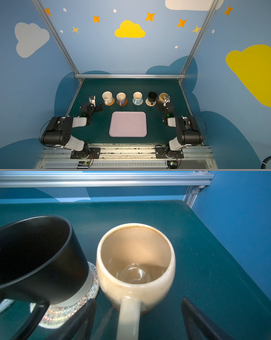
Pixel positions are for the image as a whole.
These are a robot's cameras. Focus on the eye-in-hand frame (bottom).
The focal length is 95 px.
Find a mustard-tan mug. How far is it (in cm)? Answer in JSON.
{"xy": [136, 247], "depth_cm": 15.6}
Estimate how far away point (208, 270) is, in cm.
20.8
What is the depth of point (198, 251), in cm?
24.1
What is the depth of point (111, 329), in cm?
14.0
